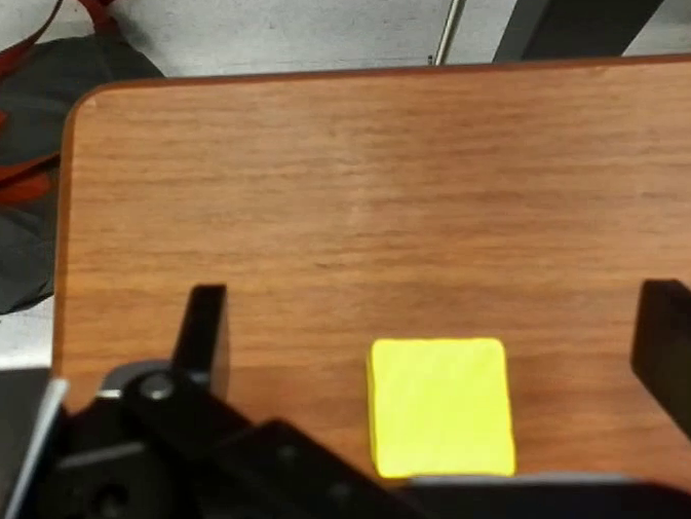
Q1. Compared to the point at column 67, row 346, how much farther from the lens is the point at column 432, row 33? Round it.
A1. 81 centimetres.

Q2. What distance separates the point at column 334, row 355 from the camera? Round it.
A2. 20 centimetres.

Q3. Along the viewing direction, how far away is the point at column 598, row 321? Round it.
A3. 20 centimetres.

